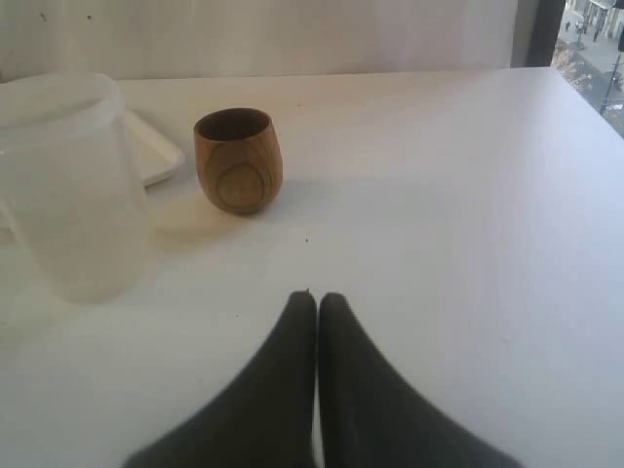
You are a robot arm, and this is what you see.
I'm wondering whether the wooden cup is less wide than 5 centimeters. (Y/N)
N
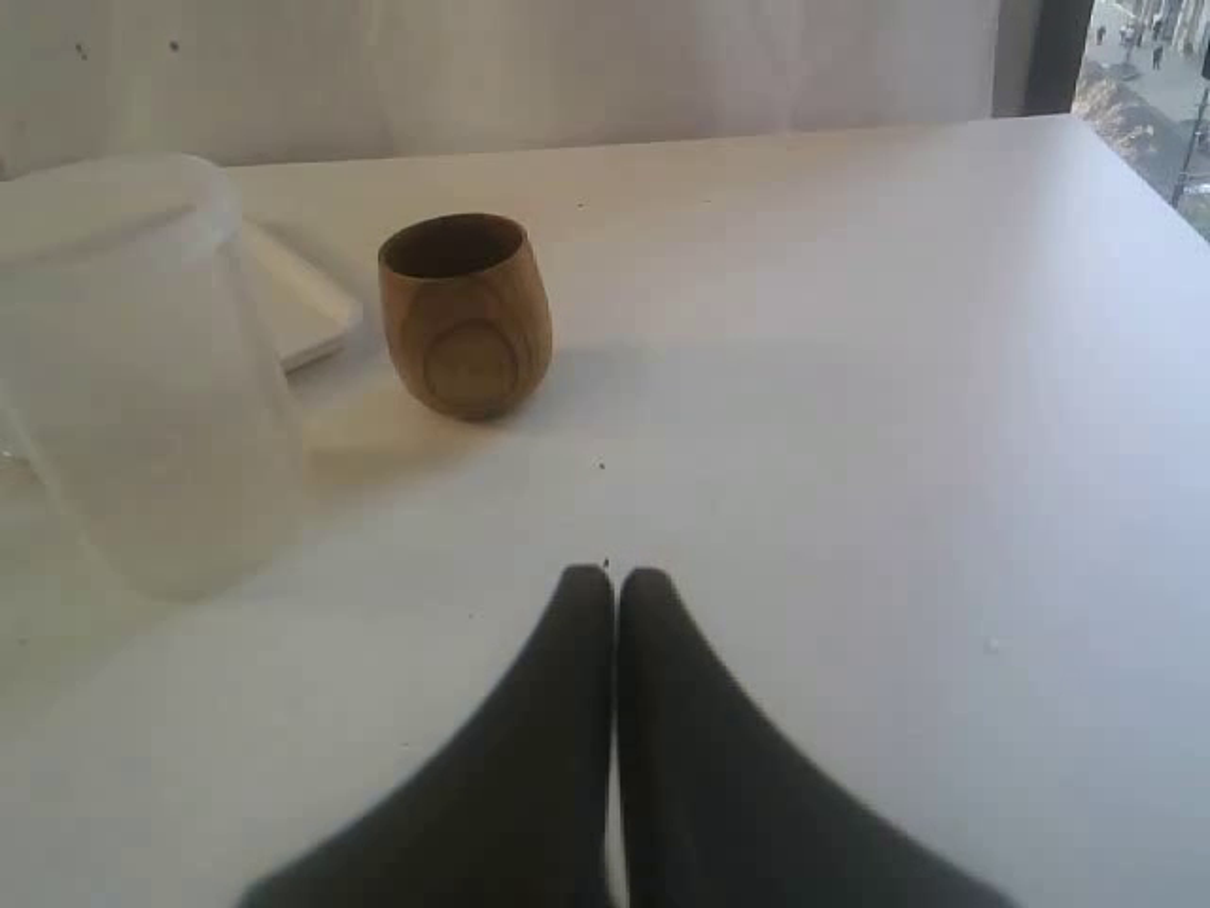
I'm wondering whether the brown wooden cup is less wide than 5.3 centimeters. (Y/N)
N
